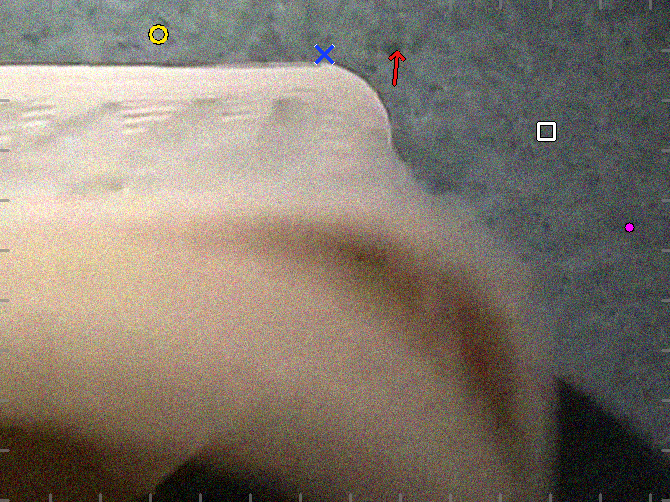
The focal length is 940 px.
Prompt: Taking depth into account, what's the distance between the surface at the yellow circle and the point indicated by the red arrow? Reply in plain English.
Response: Just about 5.7 centimeters.

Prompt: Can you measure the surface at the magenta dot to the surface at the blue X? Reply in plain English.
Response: About 9.2 centimeters apart.

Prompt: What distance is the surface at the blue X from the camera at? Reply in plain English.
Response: About 23.1 centimeters from the camera.

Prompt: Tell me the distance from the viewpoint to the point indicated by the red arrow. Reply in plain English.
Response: It's 23.2 centimeters away.

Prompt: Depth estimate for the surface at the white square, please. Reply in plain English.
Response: The surface at the white square sits about 23.7 centimeters away.

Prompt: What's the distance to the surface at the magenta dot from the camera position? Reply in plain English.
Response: Estimated at 24.3 centimeters.

